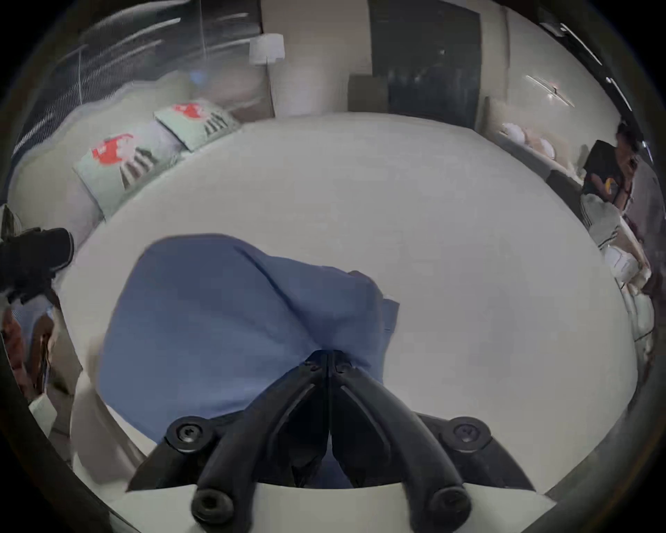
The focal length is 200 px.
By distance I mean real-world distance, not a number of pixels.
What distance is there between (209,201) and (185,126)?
0.888 meters

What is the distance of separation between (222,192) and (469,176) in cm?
43.1

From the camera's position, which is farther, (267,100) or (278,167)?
(267,100)

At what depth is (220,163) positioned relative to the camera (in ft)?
1.246

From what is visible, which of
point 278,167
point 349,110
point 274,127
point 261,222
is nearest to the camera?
point 261,222

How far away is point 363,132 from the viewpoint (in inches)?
18.54

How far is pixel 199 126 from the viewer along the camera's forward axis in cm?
67.1

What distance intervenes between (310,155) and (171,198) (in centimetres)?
29.3

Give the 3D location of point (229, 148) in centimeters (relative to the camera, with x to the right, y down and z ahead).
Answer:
(-32.4, -37.1, 48.6)

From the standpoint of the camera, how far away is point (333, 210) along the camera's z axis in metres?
0.209

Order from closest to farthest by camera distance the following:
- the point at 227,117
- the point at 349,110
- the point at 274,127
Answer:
the point at 274,127 → the point at 227,117 → the point at 349,110

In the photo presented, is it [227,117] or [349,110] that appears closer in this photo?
[227,117]

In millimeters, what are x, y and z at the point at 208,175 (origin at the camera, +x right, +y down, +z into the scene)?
(-265, -195, 335)

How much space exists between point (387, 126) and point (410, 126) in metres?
0.111

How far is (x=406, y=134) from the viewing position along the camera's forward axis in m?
0.469

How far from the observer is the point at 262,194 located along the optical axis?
24.6 cm

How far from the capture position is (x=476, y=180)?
0.907 ft

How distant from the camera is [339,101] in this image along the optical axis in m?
1.931

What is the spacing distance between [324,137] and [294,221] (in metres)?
0.368

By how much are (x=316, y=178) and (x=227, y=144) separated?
54.2cm

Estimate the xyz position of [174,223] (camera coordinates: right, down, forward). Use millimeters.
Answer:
(-233, -64, 225)

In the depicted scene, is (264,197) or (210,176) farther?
(210,176)

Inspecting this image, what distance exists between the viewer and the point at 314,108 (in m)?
2.029
